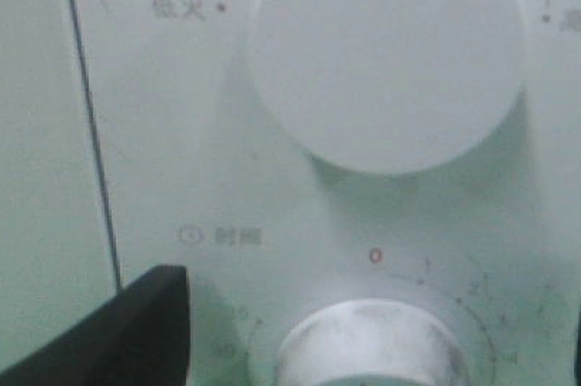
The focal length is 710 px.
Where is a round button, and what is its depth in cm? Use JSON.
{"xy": [387, 27], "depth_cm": 9.0}
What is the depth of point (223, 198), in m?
0.12
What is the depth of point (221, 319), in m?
0.13
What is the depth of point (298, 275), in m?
0.13
